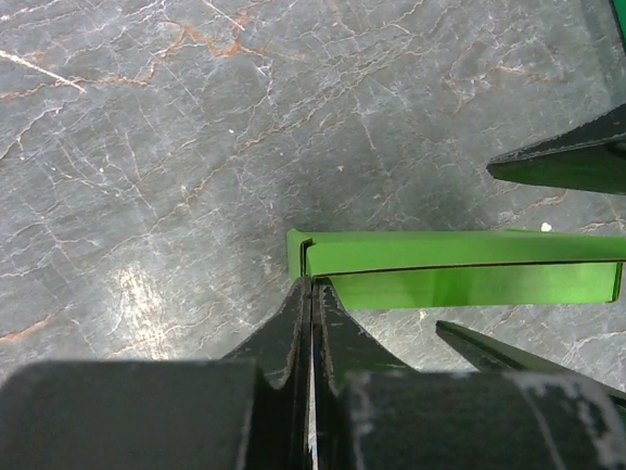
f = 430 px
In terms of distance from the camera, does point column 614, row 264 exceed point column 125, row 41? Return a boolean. False
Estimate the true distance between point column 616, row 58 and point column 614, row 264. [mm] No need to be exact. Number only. 193
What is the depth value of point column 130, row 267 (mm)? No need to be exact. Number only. 217
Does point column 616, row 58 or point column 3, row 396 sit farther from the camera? point column 616, row 58
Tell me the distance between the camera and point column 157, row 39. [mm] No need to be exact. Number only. 223
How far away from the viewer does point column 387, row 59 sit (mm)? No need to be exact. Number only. 247
